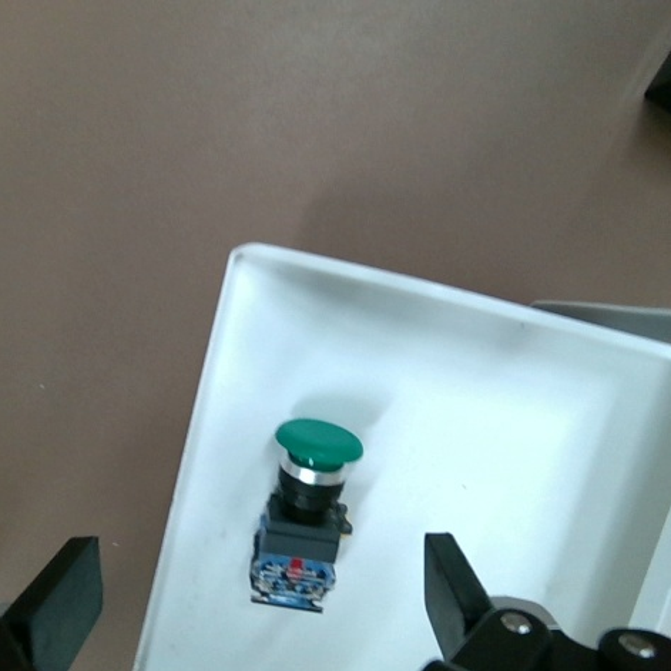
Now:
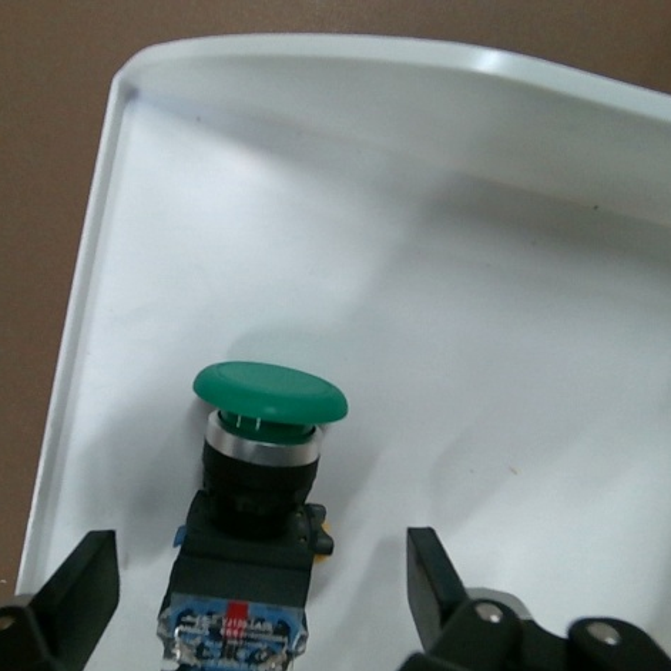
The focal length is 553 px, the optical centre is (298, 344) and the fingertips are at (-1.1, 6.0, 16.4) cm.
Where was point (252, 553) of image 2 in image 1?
[305, 531]
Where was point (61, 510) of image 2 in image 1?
[187, 503]
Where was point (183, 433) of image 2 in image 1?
[263, 457]
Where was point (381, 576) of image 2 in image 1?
[380, 543]
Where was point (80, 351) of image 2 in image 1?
[203, 410]
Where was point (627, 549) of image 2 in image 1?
[540, 523]
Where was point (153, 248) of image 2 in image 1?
[249, 347]
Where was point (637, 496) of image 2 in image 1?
[547, 494]
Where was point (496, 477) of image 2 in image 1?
[454, 490]
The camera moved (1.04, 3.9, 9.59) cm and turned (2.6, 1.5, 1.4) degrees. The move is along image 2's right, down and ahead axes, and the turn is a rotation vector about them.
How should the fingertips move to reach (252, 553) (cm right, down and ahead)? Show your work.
Match in image 1: (305, 531)
Lens distortion: small
Corrected for the turn = (305, 531) rotated by (-2.6, -1.5, -1.4) degrees = (295, 559)
Shift in x = 295 − 252 = 43 px
Pixels from centre = 295 − 298 = -3 px
Depth = (focal length × move right − pixels from centre × move ahead) ÷ shift = (553 × 1.04 − (-3) × 9.59) ÷ 43 = (575.12 − (-28.77)) ÷ 43 = 603.89 ÷ 43 = 14.0 cm
Right of the camera = (x − centre x) × depth ÷ focal length = (252 − 298) × 14.0 ÷ 553 = -1.2 cm
Down from the camera = (y − centre y) × depth ÷ focal length = (553 − 344) × 14.0 ÷ 553 = 5.3 cm
Offset = (right, down, depth) − fingertips = (-1.2, 5.3, 14.0) − (-1.1, 6.0, 16.4) = (-0.1, -0.7, -2.4) cm
If I closed now, would that point be between the fingertips? yes
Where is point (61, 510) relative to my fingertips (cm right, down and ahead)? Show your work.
Match in image 1: (187, 503)
Lens distortion: small
Corrected for the turn = (187, 503) rotated by (-2.6, -1.5, -1.4) degrees = (174, 534)
Shift in x = 174 − 61 = 113 px
Pixels from centre = 174 − 298 = -124 px
Depth = (focal length × move right − pixels from centre × move ahead) ÷ shift = (553 × 1.04 − (-124) × 9.59) ÷ 113 = (575.12 − (-1189.16)) ÷ 113 = 1764.28 ÷ 113 = 15.6 cm
Right of the camera = (x − centre x) × depth ÷ focal length = (61 − 298) × 15.6 ÷ 553 = -6.7 cm
Down from the camera = (y − centre y) × depth ÷ focal length = (510 − 344) × 15.6 ÷ 553 = 4.7 cm
Offset = (right, down, depth) − fingertips = (-6.7, 4.7, 15.6) − (-1.1, 6.0, 16.4) = (-5.6, -1.3, -0.8) cm
If I closed now, would that point be between the fingertips? no
